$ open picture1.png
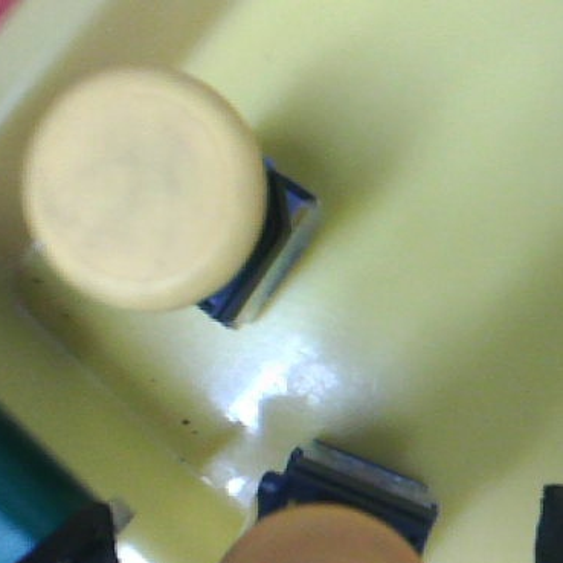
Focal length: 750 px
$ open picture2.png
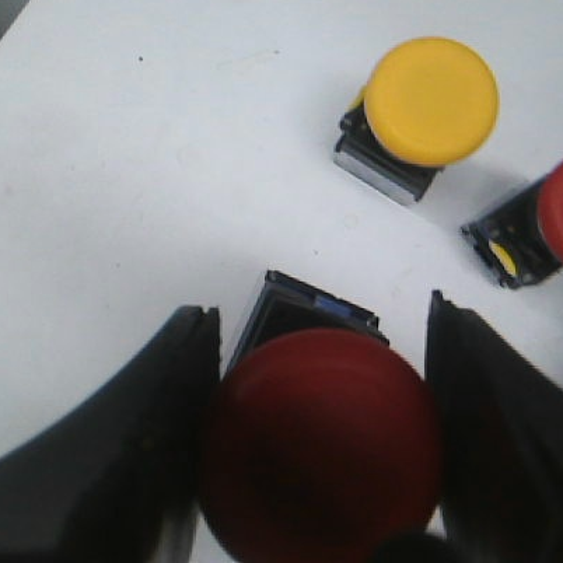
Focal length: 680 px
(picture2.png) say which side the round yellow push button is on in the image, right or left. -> right
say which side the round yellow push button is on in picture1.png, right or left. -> left
